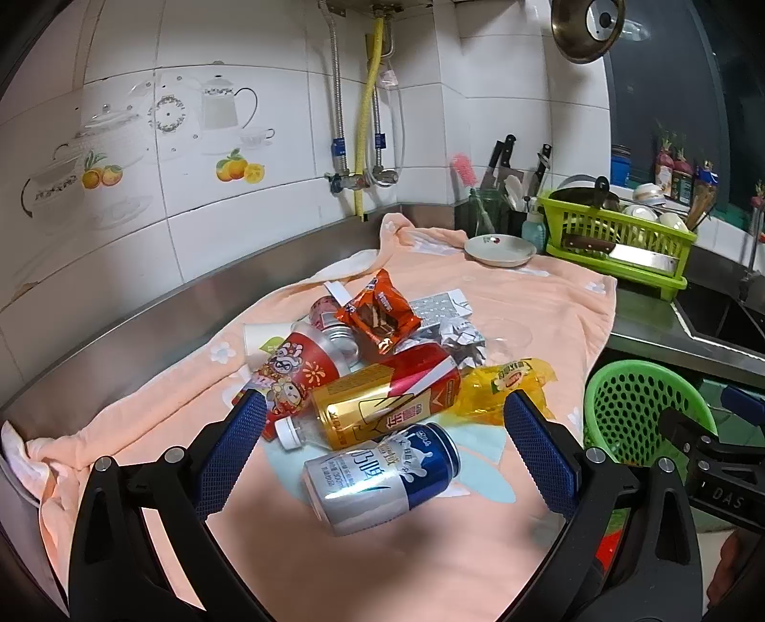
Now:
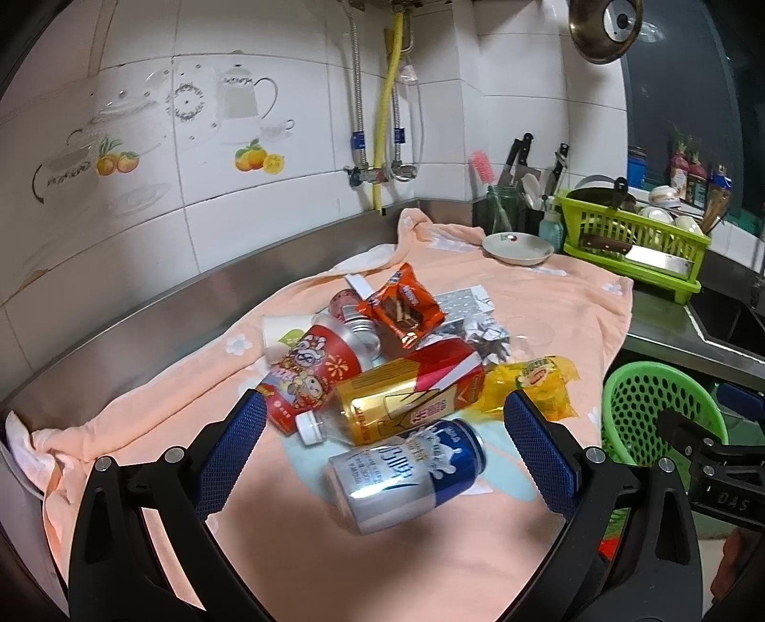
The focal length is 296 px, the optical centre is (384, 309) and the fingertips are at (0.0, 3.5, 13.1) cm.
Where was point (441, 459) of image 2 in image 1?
[412, 462]
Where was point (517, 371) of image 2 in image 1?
[493, 374]
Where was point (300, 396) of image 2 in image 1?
[279, 403]
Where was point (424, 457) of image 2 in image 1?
[395, 461]
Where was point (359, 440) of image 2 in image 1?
[336, 445]
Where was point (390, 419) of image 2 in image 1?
[365, 424]
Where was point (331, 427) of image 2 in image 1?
[310, 432]
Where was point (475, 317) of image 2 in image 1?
[452, 321]
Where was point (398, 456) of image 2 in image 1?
[369, 460]
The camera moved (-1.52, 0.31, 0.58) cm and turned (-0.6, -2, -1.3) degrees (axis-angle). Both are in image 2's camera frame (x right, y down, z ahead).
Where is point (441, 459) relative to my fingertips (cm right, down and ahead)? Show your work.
Match in image 1: (412, 462)
Lens distortion: too large to triangulate
Depth: about 18.1 cm
Right of the camera: about 3.9 cm
Down from the camera: about 10.3 cm
Offset = (right, down, depth) - fingertips = (3.9, 10.3, 18.1) - (0.0, 3.5, 13.1) = (3.9, 6.8, 5.0) cm
If I closed now, would that point be between the fingertips? no
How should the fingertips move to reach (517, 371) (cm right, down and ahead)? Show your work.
Match in image 1: (493, 374)
Lens distortion: too large to triangulate
Depth: about 27.1 cm
Right of the camera: about 13.3 cm
Down from the camera: about 6.2 cm
Offset = (right, down, depth) - fingertips = (13.3, 6.2, 27.1) - (0.0, 3.5, 13.1) = (13.3, 2.7, 14.0) cm
If I closed now, would that point be between the fingertips? no
